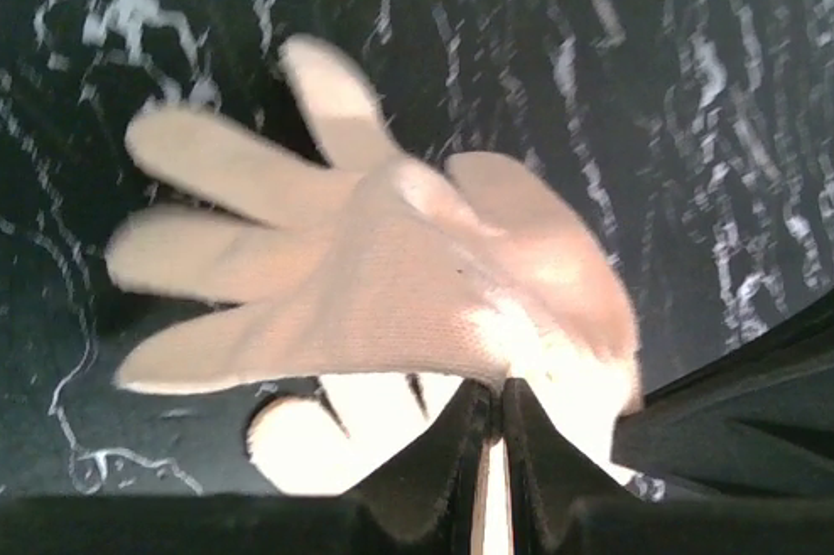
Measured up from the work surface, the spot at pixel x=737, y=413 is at 13.6cm.
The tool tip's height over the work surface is 11.7cm.
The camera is 23.4cm above the work surface.
